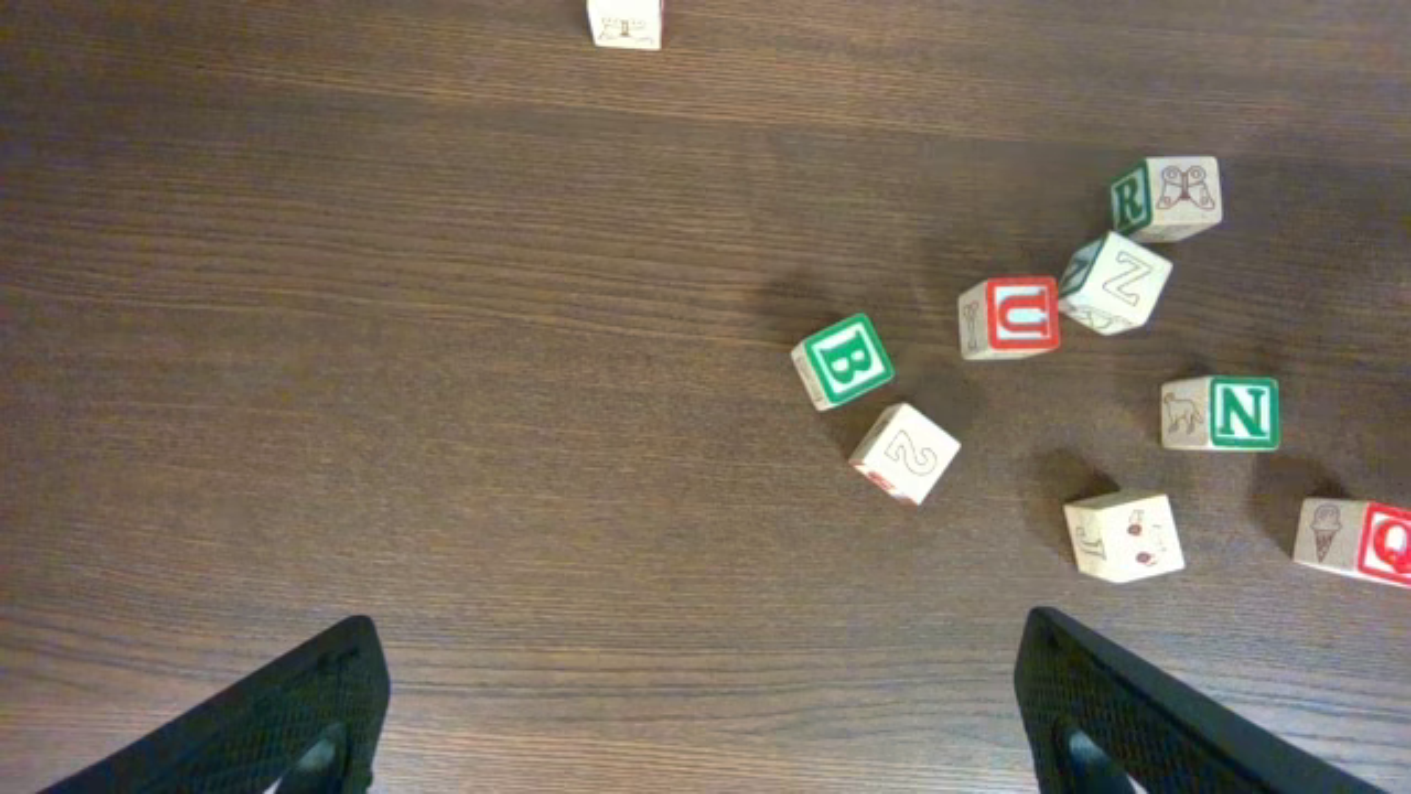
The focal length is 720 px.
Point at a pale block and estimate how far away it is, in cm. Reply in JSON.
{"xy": [905, 455], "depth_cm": 29.1}
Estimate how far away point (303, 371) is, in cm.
31.9
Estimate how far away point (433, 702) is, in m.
0.307
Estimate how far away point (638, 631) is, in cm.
31.2
